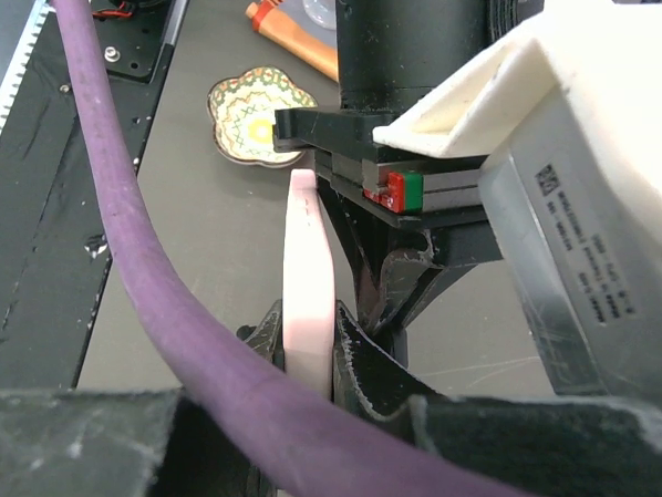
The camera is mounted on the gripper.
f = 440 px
closer to viewer pixel [189, 210] vs pixel [353, 45] - Pixel [353, 45].
pixel [19, 207] observed depth - 35.2 cm.
3D dist pixel [254, 204] to pixel [235, 149] - 5.2 cm.
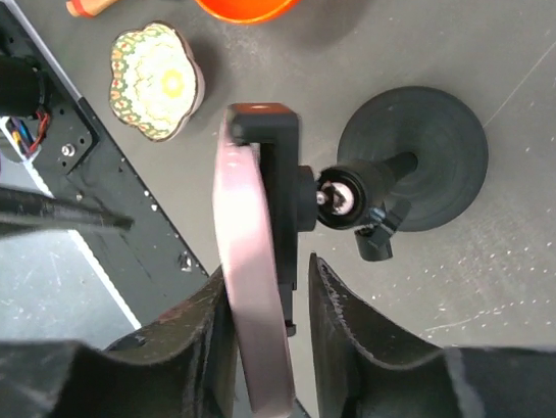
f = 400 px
closer to viewer pixel [455, 117] vs pixel [119, 228] - Pixel [119, 228].
pixel [45, 26] observed depth - 43.2 cm.
3D dist pixel [64, 256] to pixel [45, 26] - 25.9 cm.
